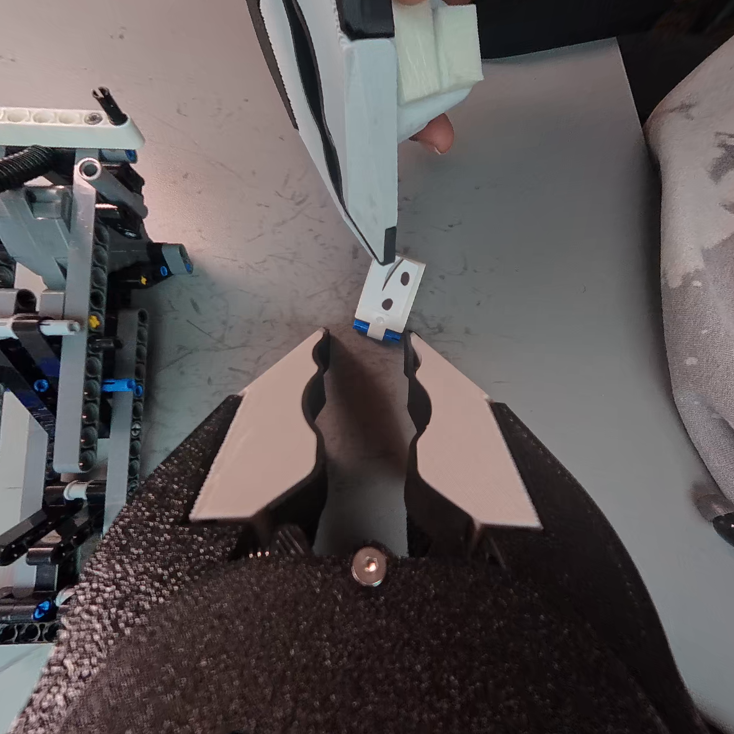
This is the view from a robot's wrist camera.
Operator: Compared with the partly built Technic model at column 75, row 317, is the small white Lego panel at column 389, row 296 closer to the camera? Write 1 for yes and 0 for no.
Robot: 0
Operator: Need depth of the grey table at column 517, row 238 from the camera.
Robot: About 6.7 inches.
Operator: Ranking the surface at column 672, row 77 and the surface at column 325, row 304 by distance from the camera, which comes out farther?
Robot: The surface at column 672, row 77.
Operator: Relative to the surface at column 22, row 375, how far back does the surface at column 662, row 373 sit?
Robot: About 1.9 inches.
Operator: need distance the small white Lego panel at column 389, row 296 to the partly built Technic model at column 75, row 317
Robot: About 4.6 inches.
Operator: What's the camera's distance to the surface at column 554, row 491?
Robot: About 2.7 inches.
Operator: Camera-to-surface at column 74, row 458 range?
Robot: About 4.0 inches.
